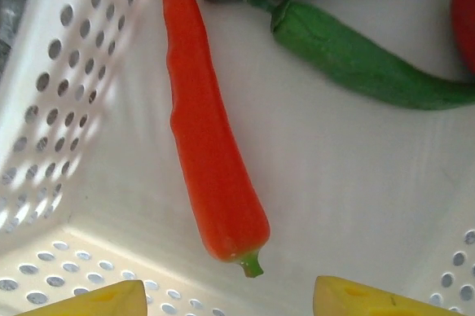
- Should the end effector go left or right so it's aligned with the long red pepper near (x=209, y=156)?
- Left, judging by the image.
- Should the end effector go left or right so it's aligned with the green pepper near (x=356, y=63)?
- Right, judging by the image.
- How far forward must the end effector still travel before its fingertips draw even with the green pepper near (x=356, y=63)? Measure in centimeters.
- That'd be 11.3 cm.
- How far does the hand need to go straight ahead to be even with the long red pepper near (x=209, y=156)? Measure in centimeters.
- 9.4 cm from the fingertips.
